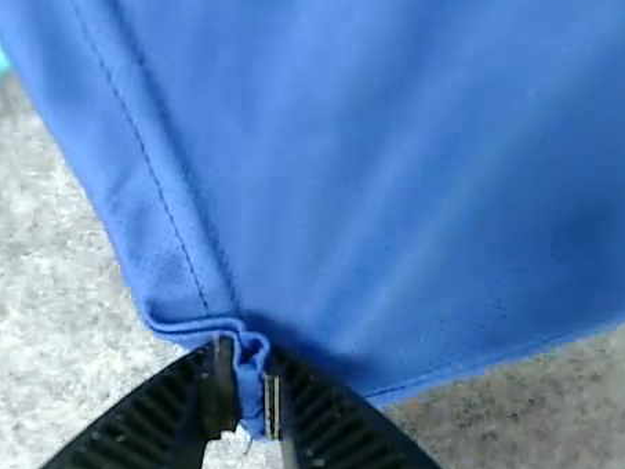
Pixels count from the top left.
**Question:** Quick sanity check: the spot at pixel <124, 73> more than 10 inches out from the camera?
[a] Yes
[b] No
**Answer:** [b] No

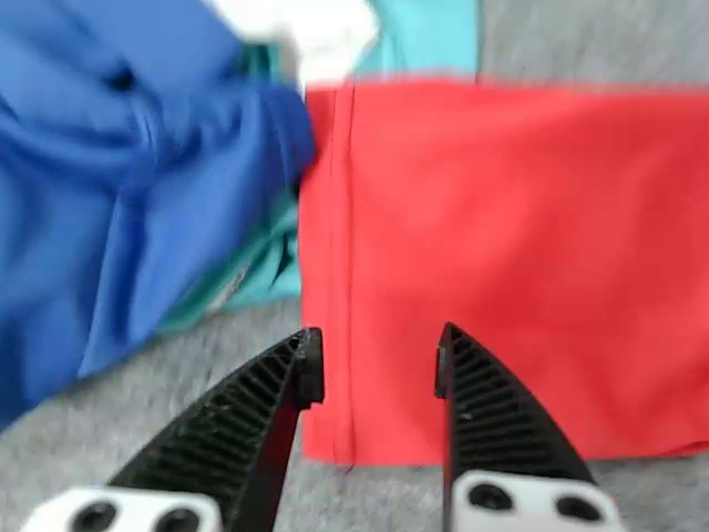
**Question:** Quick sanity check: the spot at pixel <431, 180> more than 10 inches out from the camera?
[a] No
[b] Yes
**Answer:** [a] No

